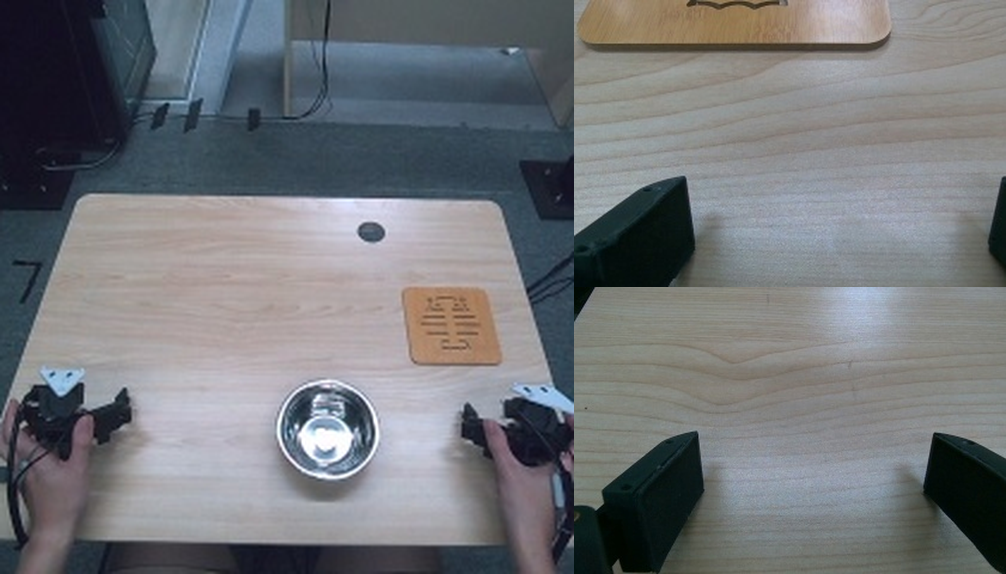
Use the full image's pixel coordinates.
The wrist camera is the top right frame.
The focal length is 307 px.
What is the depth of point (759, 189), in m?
0.104
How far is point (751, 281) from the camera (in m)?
0.091
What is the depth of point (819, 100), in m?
0.121
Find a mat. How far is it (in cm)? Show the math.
Location: (736, 24)
Opposite edges: (579, 22), (891, 22)
Size in the image = 891 − 579 = 312 px
Actual size ≈ 14.0 cm
Distance = focal length × actual size ÷ size in the image = 307 × 14.0 ÷ 312 = 13.8 cm
